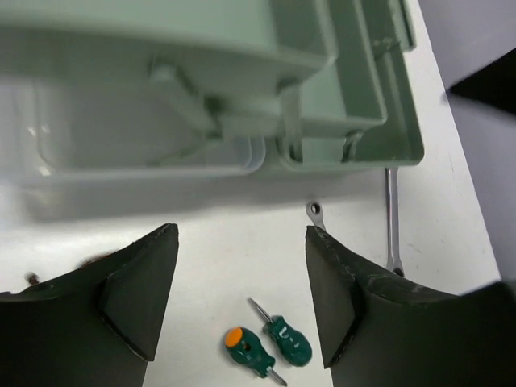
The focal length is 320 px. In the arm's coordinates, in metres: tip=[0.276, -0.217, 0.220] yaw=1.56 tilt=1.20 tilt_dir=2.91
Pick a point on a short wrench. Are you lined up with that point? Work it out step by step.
Short wrench: pixel (314, 212)
Going straight down, the gripper lands at: (149, 257)
Offset right in the picture ≈ 0.211 m
Offset up in the picture ≈ 0.066 m
Picture right, in the arm's axes = (cos(yaw), sin(yaw)) = (cos(1.56), sin(1.56)) = (0.011, 1.000)
Picture up, in the arm's axes = (-sin(yaw), cos(yaw)) = (-1.000, 0.011)
Move = offset right * picture right + offset up * picture up = 0.211 * (0.011, 1.000) + 0.066 * (-1.000, 0.011) = (-0.064, 0.212) m
Target = tip + move = (0.276, -0.217) + (-0.064, 0.212) = (0.212, -0.005) m
Length of the move = sqrt((-0.064)^2 + 0.212^2) = 0.221 m
Lined up (within 0.02 m)? 0.221 >= 0.02, so no
